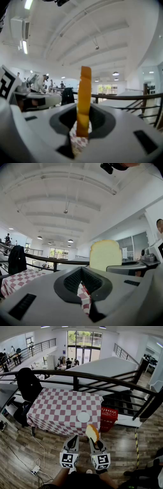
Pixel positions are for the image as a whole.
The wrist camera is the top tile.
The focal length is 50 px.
Measured from the camera, pixel column 102, row 49 is 2.73 metres away.
Of the two, the slice at column 84, row 95 and pixel column 63, row 56, the one nearest the camera is the slice at column 84, row 95.
Pixel column 80, row 45 has a depth from the camera of 2.33 metres.
